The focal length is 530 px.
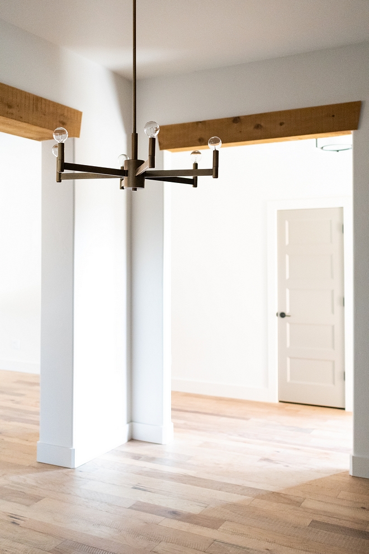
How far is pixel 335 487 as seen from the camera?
11.0 feet

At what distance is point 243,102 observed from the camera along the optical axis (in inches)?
153

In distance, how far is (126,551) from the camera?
8.54 ft

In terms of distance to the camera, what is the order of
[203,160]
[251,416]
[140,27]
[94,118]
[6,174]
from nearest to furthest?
[140,27]
[94,118]
[251,416]
[203,160]
[6,174]

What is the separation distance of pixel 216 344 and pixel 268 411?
0.99 m

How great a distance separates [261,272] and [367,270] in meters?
2.21

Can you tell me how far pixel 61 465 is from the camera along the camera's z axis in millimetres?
3711

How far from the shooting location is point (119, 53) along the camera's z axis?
372 centimetres

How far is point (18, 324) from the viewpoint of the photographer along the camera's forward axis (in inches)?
281

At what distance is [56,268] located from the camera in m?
3.76

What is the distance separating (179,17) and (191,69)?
862 millimetres

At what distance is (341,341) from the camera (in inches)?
211

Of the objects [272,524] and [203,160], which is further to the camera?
[203,160]

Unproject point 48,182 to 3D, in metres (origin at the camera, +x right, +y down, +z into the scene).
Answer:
(-0.97, -0.67, 3.77)

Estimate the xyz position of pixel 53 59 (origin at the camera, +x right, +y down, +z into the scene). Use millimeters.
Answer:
(-874, -1458, 3557)

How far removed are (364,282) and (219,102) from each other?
5.55 ft

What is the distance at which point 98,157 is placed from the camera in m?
3.95

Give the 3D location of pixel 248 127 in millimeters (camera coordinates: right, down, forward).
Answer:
(464, -1085, 3854)

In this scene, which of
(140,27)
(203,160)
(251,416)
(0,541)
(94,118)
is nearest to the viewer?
(0,541)

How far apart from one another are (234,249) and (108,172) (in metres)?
3.70

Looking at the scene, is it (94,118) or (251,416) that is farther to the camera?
(251,416)

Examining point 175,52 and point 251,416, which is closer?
point 175,52

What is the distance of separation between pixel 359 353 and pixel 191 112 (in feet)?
7.07
